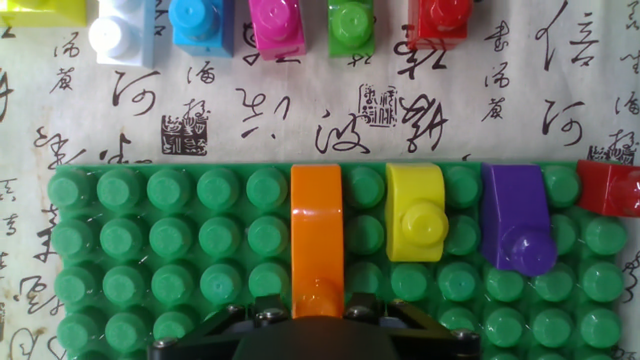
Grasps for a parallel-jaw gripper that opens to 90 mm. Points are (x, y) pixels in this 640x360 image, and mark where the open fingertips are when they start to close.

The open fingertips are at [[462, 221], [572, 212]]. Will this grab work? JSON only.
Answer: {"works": true}

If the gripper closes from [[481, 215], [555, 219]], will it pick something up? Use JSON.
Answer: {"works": true}

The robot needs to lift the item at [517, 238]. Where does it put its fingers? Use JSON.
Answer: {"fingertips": [[474, 214], [561, 214]]}

